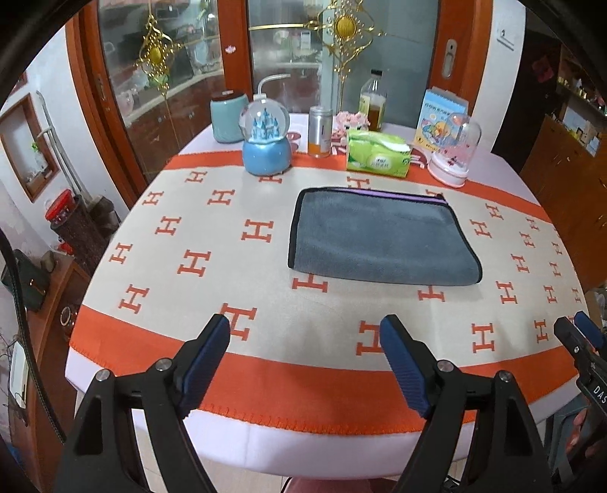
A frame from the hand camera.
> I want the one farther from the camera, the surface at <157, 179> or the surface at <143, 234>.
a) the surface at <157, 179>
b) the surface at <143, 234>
a
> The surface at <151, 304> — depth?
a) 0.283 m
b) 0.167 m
a
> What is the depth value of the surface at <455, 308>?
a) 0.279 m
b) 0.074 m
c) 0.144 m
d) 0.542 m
a
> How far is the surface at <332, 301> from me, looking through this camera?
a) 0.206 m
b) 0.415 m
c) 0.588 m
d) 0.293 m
d
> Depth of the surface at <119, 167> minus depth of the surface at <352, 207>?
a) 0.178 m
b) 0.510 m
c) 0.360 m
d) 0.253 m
b
